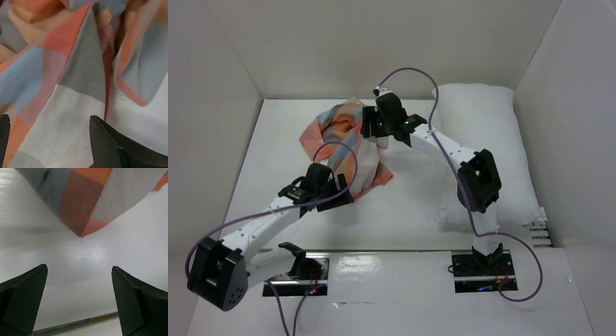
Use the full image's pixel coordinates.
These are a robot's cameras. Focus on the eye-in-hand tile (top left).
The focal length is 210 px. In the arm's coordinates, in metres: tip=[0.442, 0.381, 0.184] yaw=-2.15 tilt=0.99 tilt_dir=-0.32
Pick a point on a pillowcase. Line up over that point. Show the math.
Pillowcase: at (62, 74)
Going straight down, the gripper lands at: (82, 115)
Gap right in the image ≈ -0.012 m
Gap up in the image ≈ 0.044 m
Image right, in the arm's axes = (cos(yaw), sin(yaw)) = (cos(-2.15), sin(-2.15)) = (-0.547, -0.837)
Image up, in the arm's axes = (-sin(yaw), cos(yaw)) = (0.837, -0.547)
Move = gap right × image right + gap up × image up = -0.012 × (-0.547, -0.837) + 0.044 × (0.837, -0.547) = (0.043, -0.014) m
Target = tip + move = (0.442, 0.381) + (0.043, -0.014) = (0.485, 0.367) m
Distance to move = √(0.043² + (-0.014)²) = 0.045 m
Lined up to begin with (within 0.02 m)? 0.045 ≥ 0.02, so no
